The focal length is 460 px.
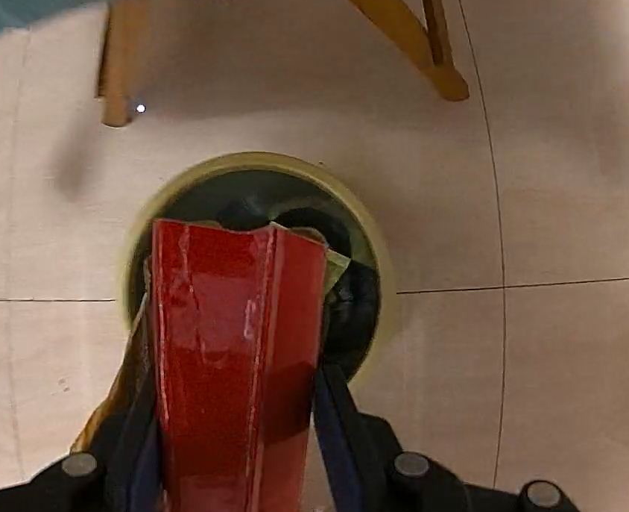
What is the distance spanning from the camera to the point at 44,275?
645 millimetres

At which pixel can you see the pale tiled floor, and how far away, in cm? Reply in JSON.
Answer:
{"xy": [577, 342], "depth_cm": 58.8}

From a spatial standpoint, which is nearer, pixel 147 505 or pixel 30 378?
pixel 147 505

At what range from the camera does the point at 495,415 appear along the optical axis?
0.589m

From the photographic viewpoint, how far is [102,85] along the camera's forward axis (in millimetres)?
500

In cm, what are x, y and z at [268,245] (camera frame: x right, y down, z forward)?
(-1.1, -0.3, 11.4)

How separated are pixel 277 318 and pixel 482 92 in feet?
2.065

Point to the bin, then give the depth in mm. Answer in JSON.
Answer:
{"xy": [257, 171], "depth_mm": 397}

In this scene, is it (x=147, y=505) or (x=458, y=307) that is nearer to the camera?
(x=147, y=505)

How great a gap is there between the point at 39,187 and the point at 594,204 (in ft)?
2.911

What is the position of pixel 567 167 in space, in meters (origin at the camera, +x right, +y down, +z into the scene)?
(0.387, -0.130, 0.605)

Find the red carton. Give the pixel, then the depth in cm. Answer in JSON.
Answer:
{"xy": [238, 365], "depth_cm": 10.8}

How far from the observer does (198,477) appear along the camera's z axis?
0.099 meters

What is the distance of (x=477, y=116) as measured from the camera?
62.0cm

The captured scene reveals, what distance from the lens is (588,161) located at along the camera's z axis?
603mm

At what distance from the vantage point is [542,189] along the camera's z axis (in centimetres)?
60.6

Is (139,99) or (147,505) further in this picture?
(139,99)

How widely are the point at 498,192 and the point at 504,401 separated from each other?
0.294m

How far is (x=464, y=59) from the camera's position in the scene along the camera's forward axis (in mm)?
626

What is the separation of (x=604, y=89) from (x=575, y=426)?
526 mm
